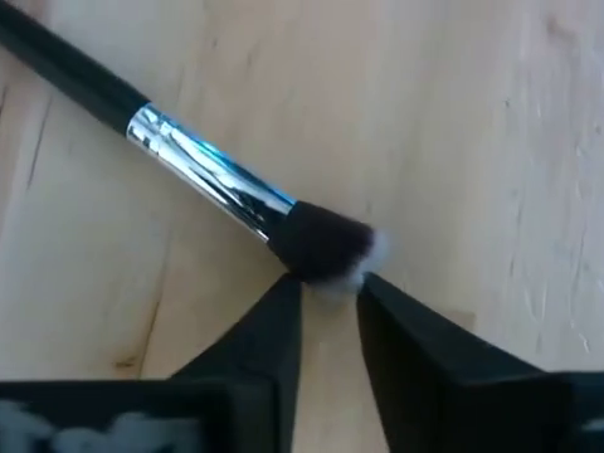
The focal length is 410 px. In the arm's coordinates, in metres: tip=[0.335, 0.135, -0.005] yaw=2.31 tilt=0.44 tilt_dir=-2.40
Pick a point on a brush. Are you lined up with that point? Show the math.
Brush: pixel (329, 247)
Going straight down, the gripper lands at: (336, 292)
Offset right in the picture ≈ -0.003 m
Offset up in the picture ≈ 0.012 m
Picture right, in the arm's axes = (cos(yaw), sin(yaw)) = (cos(2.31), sin(2.31)) = (-0.674, 0.739)
Picture up, in the arm's axes = (-sin(yaw), cos(yaw)) = (-0.739, -0.674)
Move = offset right · picture right + offset up · picture up = -0.003 · (-0.674, 0.739) + 0.012 · (-0.739, -0.674) = (-0.007, -0.010) m
Target = tip + move = (0.335, 0.135) + (-0.007, -0.010) = (0.328, 0.125) m
Length of the move = √((-0.007)² + (-0.010)²) = 0.012 m
Lined up (within 0.02 m)? 0.012 < 0.02, so yes
